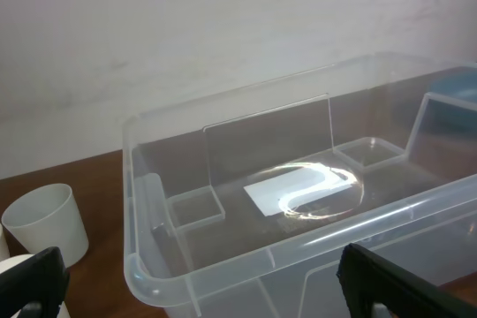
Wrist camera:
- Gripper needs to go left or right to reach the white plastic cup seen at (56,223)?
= left
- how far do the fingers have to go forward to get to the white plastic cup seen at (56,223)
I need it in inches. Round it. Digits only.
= 7
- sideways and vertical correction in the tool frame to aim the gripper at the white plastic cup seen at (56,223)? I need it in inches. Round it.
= 6 left / 5 down
